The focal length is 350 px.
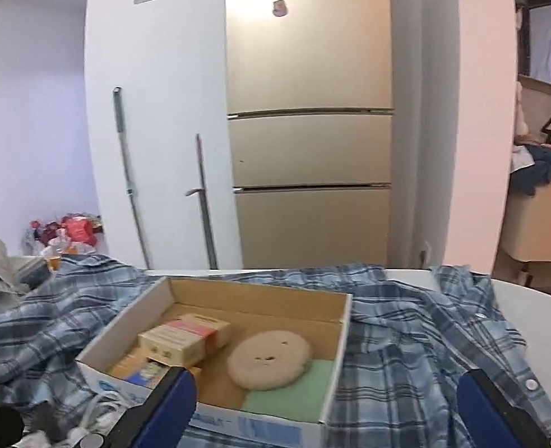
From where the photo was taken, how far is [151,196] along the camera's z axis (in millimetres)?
1756

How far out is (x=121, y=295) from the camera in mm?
482

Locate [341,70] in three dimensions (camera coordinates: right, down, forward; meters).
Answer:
(0.189, -0.490, 0.999)

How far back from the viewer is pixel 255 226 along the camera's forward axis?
1200 mm

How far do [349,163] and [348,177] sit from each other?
0.155 feet

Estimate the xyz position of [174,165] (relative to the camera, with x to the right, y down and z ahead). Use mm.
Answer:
(-516, -303, 1686)

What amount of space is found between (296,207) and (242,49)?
0.561 metres

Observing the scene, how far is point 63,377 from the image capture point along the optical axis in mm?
306

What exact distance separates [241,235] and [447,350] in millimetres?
984

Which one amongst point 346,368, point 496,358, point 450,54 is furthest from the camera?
point 450,54

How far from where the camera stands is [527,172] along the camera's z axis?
3.481ft

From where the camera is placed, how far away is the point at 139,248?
186.1 centimetres

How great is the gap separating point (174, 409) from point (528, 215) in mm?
1459

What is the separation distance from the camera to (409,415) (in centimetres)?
24.2

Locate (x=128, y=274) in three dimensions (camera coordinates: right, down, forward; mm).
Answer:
(-245, 75, 527)

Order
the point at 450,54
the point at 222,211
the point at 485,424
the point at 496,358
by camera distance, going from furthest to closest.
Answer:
the point at 222,211, the point at 450,54, the point at 496,358, the point at 485,424

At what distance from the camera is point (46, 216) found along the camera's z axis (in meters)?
2.775

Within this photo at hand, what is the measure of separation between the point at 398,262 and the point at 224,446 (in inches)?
66.18

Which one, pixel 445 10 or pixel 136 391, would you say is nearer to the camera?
pixel 136 391

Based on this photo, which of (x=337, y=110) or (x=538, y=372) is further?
(x=337, y=110)

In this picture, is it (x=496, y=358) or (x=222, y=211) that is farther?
(x=222, y=211)

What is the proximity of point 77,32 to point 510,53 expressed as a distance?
3670 millimetres

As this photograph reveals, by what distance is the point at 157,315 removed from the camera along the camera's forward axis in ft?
1.347
